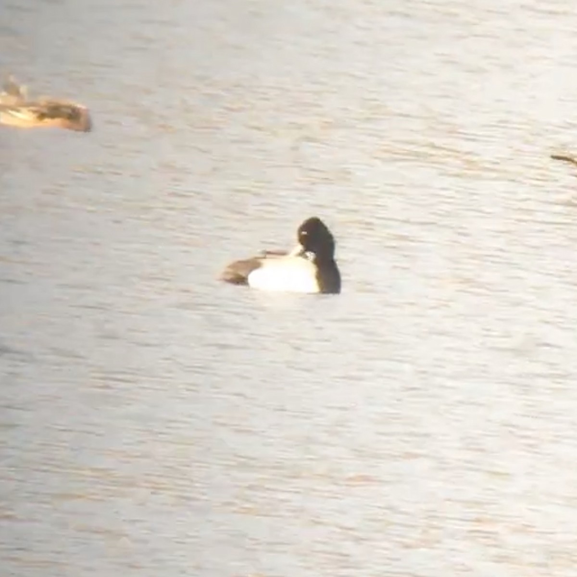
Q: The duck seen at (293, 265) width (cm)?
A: 18.3 cm
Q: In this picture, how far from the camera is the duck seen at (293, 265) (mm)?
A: 3462 mm
